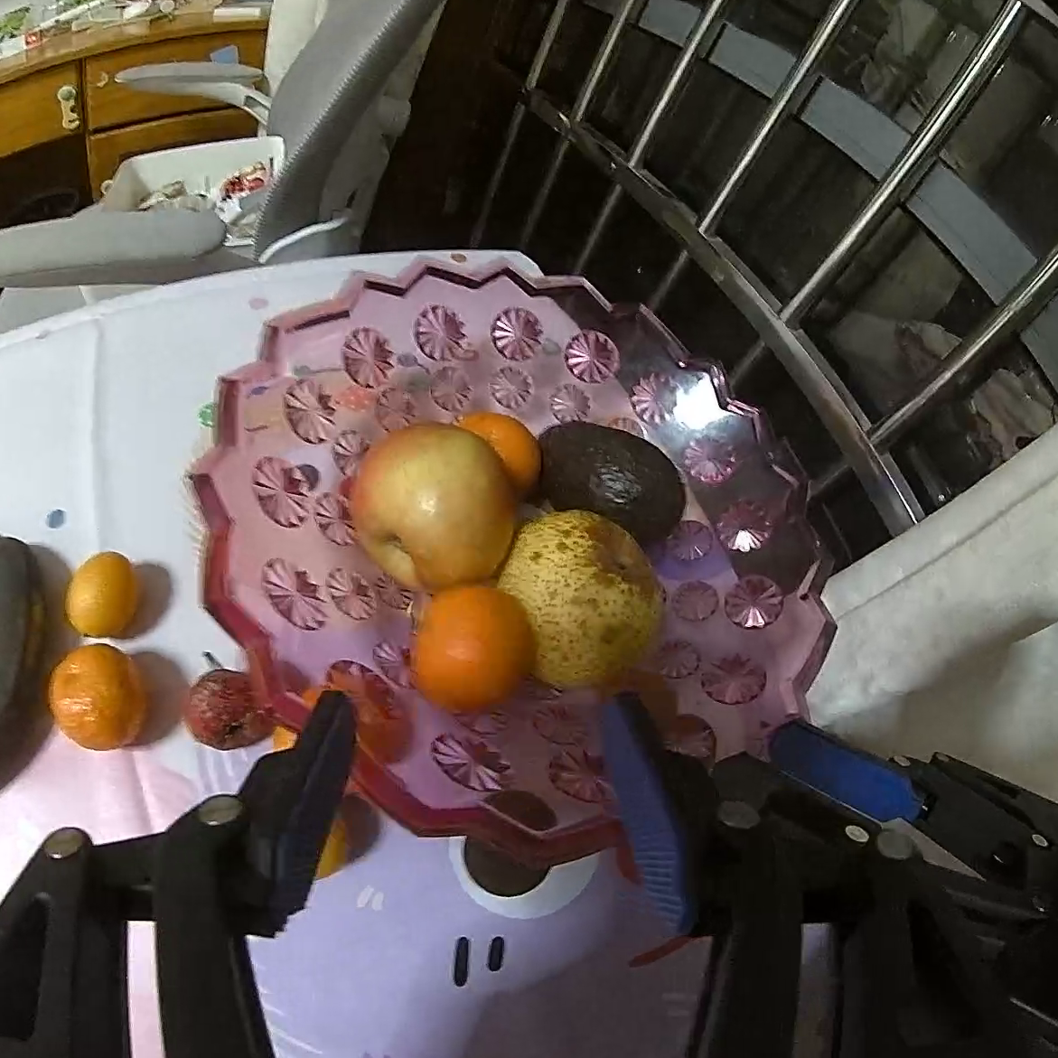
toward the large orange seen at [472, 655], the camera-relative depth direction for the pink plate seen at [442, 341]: closer
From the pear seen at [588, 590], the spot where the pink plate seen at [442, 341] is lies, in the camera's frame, 0.056 metres to the left, 0.122 metres up and 0.073 metres forward.
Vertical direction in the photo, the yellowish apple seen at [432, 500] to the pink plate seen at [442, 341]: up.
